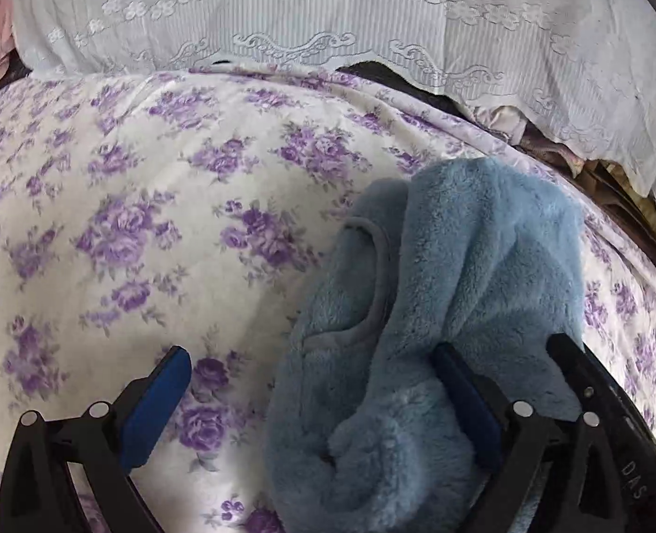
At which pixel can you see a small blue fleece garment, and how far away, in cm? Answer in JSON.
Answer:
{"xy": [444, 289], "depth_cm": 10.4}

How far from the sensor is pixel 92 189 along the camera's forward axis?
15.9cm

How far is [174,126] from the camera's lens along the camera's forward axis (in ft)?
0.68

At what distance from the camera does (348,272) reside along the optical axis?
5.02 inches

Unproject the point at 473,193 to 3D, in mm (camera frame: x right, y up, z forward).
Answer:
(64, 32, 112)

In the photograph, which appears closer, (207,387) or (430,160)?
(207,387)

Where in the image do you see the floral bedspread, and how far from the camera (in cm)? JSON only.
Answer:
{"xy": [134, 224], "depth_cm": 14.8}

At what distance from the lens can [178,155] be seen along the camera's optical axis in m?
0.19

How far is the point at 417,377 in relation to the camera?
0.308 ft

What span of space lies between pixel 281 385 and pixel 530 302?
0.11m

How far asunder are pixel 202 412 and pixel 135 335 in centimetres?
4.8

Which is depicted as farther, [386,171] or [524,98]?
[524,98]

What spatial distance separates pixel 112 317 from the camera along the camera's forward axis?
0.367ft

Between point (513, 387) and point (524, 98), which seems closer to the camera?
point (513, 387)

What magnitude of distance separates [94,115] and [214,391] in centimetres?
33.8

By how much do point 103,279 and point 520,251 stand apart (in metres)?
0.21

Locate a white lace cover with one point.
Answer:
(359,22)

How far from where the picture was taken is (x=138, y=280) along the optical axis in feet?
0.42

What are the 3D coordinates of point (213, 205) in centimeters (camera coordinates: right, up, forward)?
(-7.1, 3.8, 16.8)

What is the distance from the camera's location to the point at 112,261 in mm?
129
